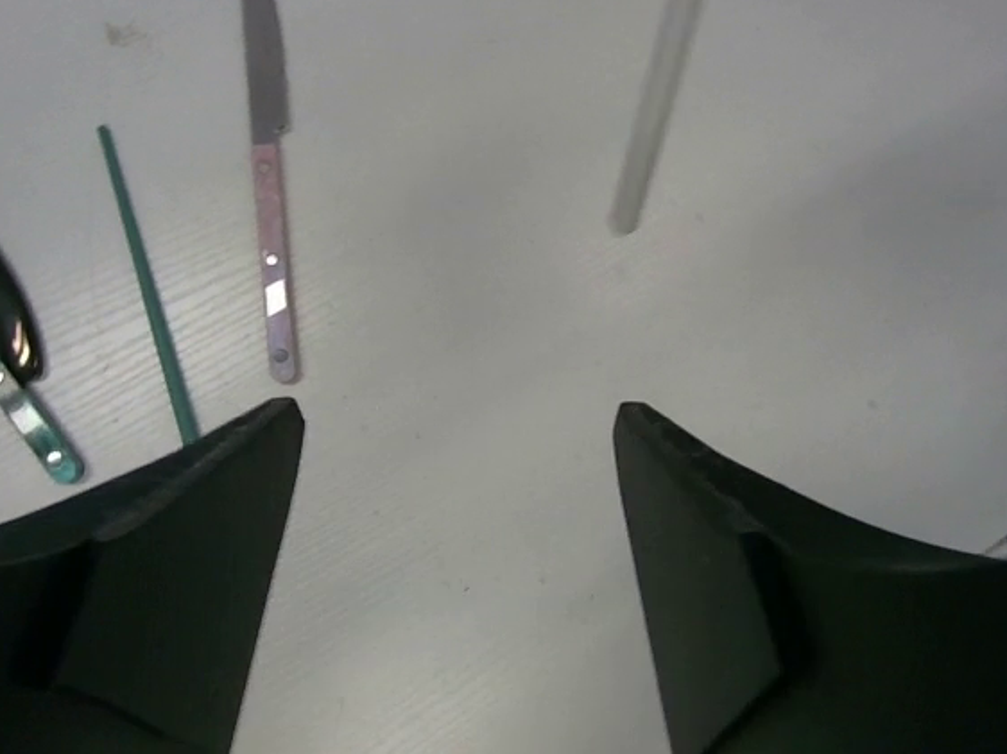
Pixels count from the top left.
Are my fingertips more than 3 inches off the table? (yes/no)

yes

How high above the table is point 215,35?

It's 0.0 inches up.

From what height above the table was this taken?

It's 13.1 inches up.

